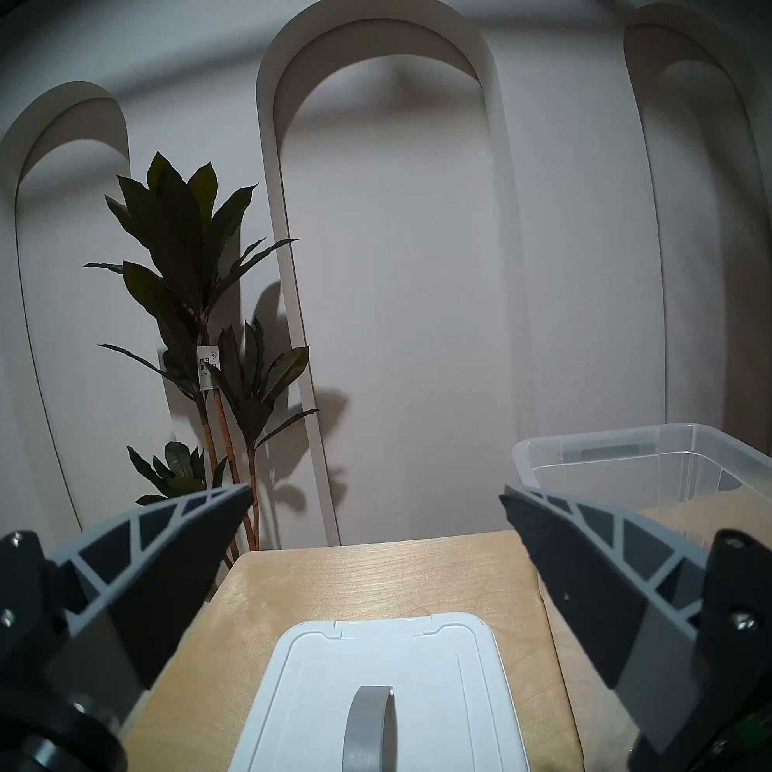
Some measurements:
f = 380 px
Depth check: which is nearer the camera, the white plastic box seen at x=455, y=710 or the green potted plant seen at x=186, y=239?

It looks like the white plastic box is nearer.

